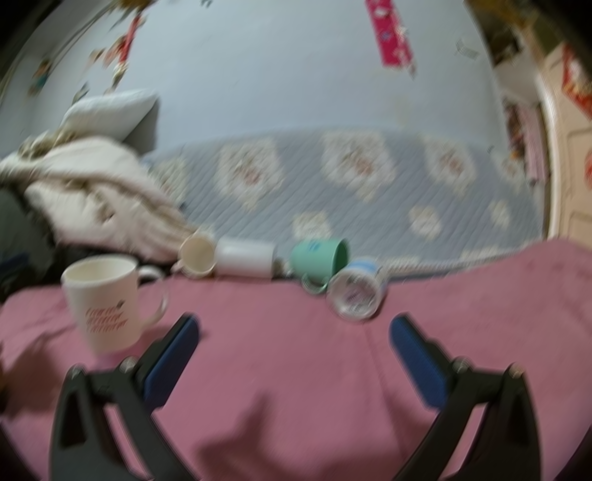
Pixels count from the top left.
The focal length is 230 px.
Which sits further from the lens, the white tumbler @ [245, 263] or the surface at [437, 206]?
the surface at [437, 206]

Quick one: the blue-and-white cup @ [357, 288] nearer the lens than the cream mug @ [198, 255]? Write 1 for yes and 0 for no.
1

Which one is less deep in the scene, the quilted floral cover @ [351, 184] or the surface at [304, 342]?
the surface at [304, 342]

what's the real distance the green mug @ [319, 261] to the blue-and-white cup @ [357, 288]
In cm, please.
9 cm

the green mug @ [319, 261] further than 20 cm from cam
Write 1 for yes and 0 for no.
1

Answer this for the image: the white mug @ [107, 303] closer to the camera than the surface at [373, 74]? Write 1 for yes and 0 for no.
1

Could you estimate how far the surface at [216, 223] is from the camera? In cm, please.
58 cm

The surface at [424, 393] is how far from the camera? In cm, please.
7 cm

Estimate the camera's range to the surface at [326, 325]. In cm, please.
30 cm

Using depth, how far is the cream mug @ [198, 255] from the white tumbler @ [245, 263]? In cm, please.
10 cm

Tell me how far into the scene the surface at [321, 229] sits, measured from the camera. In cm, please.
53 cm

